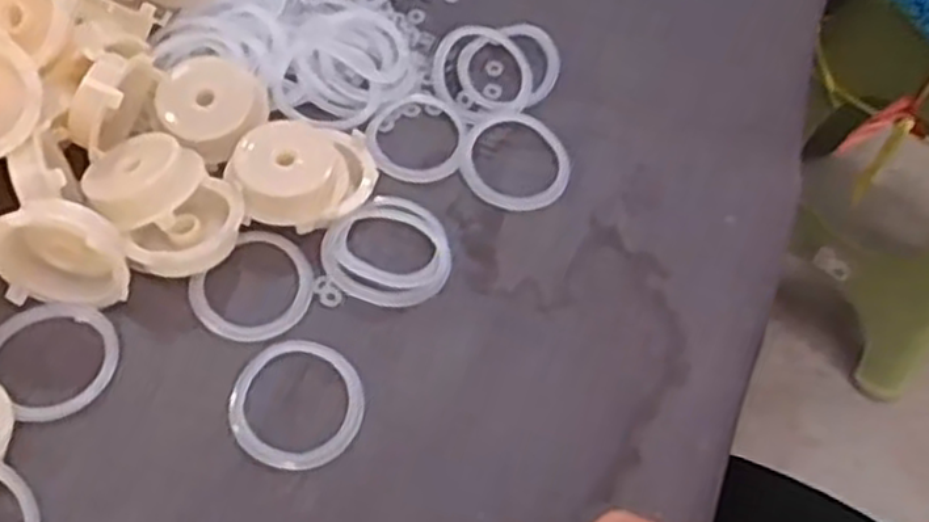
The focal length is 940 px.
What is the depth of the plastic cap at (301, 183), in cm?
42.5
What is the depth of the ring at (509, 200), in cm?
45.8
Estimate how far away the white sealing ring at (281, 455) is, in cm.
37.3
